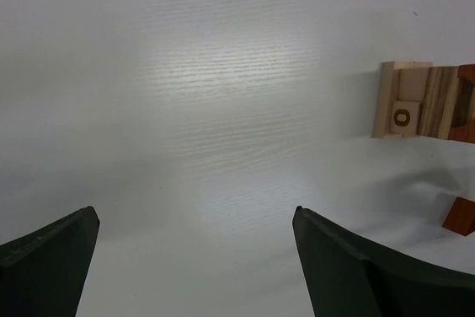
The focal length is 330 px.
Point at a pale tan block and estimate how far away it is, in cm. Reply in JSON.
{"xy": [406, 112], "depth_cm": 30.6}
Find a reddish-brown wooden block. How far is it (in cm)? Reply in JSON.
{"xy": [461, 217], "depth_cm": 39.2}
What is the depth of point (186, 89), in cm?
27.1
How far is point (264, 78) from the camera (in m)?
0.289
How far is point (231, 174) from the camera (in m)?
0.302
